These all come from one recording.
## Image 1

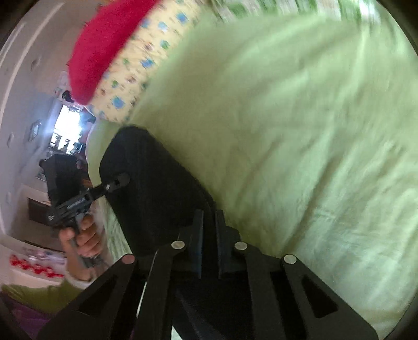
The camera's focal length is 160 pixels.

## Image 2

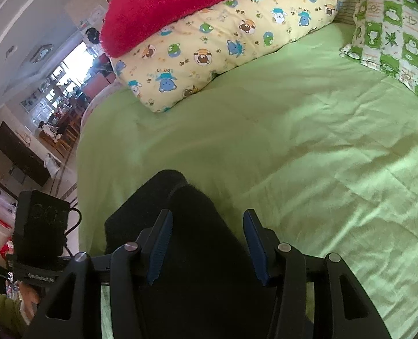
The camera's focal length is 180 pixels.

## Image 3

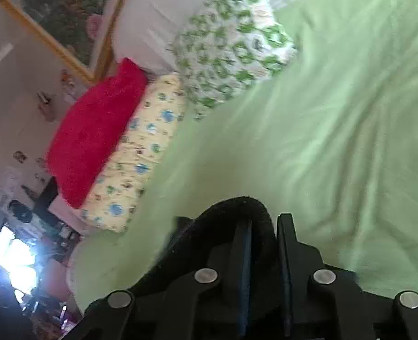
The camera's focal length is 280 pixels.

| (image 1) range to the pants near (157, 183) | 5.4 inches |
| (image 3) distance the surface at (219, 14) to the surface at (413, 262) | 20.3 inches |
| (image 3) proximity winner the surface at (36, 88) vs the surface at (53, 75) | the surface at (53, 75) |
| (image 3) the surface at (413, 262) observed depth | 4.9 inches |
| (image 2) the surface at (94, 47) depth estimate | 67.3 inches |
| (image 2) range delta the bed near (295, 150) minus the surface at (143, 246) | 3.2 inches |
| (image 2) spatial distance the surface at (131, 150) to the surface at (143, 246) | 8.9 inches |
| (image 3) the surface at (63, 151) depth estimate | 30.6 inches |
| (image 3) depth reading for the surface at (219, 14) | 19.1 inches |
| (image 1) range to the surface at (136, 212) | 6.2 inches |
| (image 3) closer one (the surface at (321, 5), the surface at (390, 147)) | the surface at (390, 147) |
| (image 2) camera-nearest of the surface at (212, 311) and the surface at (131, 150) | the surface at (212, 311) |
